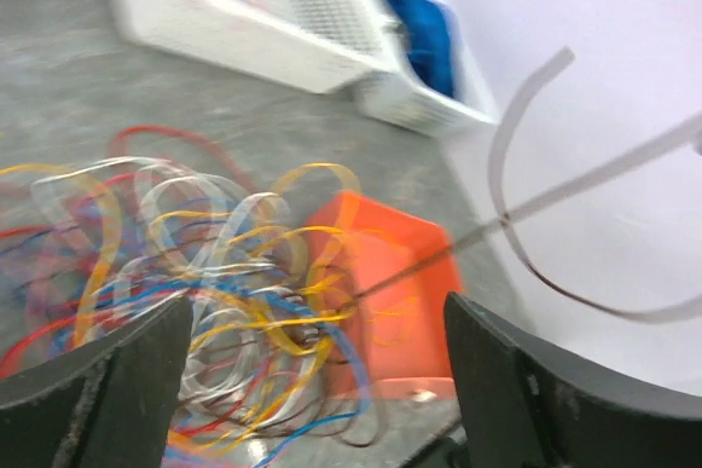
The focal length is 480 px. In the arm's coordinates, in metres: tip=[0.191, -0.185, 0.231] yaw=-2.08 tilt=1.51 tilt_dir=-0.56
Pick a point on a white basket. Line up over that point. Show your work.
White basket: at (238, 17)
Going straight down, the gripper lands at: (91, 439)
Offset right in the picture: about 0.003 m
Offset up in the picture: about 0.349 m
Picture right, in the arm's axes = (cos(yaw), sin(yaw)) = (cos(-2.08), sin(-2.08)) = (-0.487, -0.873)
Picture up, in the arm's axes = (-sin(yaw), cos(yaw)) = (0.873, -0.487)
Move = offset right * picture right + offset up * picture up = 0.003 * (-0.487, -0.873) + 0.349 * (0.873, -0.487) = (0.303, -0.173) m
New position = tip + move = (0.191, -0.185) + (0.303, -0.173) = (0.494, -0.358) m
Distance to move = sqrt(0.303^2 + (-0.173)^2) = 0.349 m
Lined up before the move (within 0.02 m)? 0.349 >= 0.02, so no
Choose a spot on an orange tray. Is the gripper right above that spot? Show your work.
Orange tray: at (394, 330)
Going straight down, the gripper lands at: (91, 439)
Offset right in the picture: about 0.287 m
Offset up in the picture: about 0.159 m
Picture right, in the arm's axes = (cos(yaw), sin(yaw)) = (cos(-2.08), sin(-2.08)) = (-0.487, -0.873)
Picture up, in the arm's axes = (-sin(yaw), cos(yaw)) = (0.873, -0.487)
Move = offset right * picture right + offset up * picture up = 0.287 * (-0.487, -0.873) + 0.159 * (0.873, -0.487) = (-0.001, -0.328) m
New position = tip + move = (0.191, -0.185) + (-0.001, -0.328) = (0.190, -0.513) m
Distance to move = sqrt((-0.001)^2 + (-0.328)^2) = 0.328 m
Lined up (within 0.02 m)? 0.328 >= 0.02, so no
